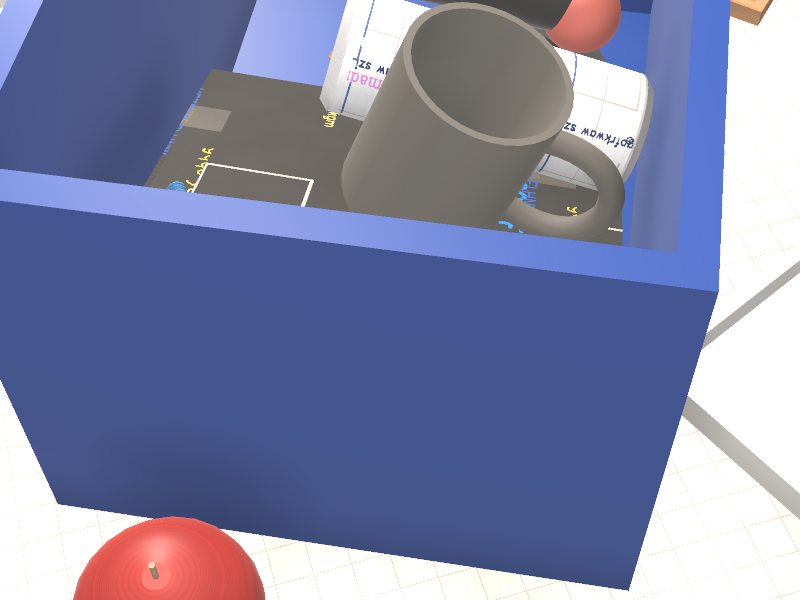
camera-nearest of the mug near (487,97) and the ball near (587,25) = the mug
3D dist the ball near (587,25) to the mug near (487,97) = 21 cm
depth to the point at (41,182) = 44 cm
